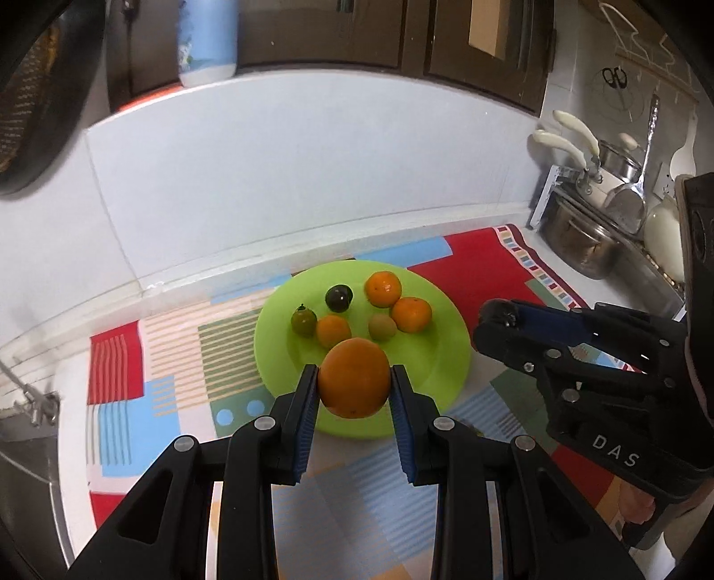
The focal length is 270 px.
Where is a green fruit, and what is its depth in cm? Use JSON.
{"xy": [303, 321], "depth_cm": 26.3}
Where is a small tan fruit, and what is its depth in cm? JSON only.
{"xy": [382, 326], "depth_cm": 26.8}
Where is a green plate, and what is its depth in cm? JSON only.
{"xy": [428, 379], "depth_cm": 24.2}
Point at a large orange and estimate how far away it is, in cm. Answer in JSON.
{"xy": [354, 377], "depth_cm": 9.7}
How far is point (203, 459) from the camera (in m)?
0.062
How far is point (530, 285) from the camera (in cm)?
36.9
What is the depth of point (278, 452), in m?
0.068
